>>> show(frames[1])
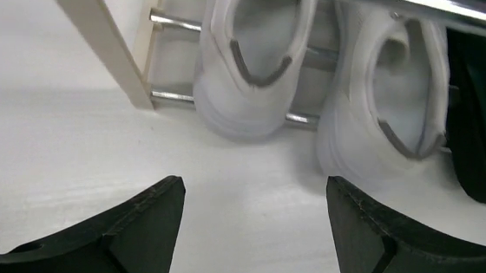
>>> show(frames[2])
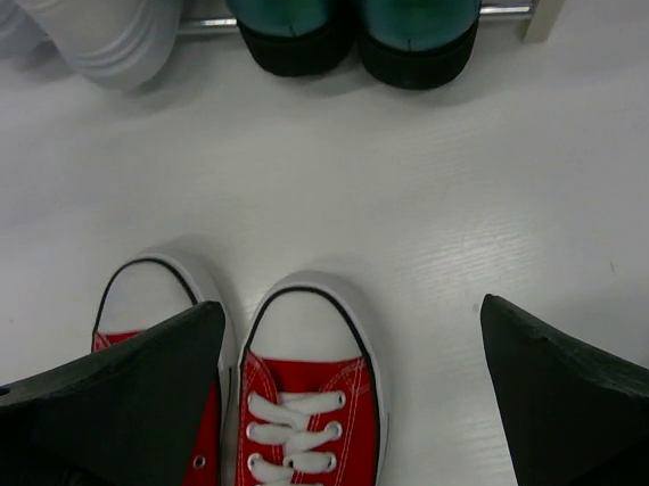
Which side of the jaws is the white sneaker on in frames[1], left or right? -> right
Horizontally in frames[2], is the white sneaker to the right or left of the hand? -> left
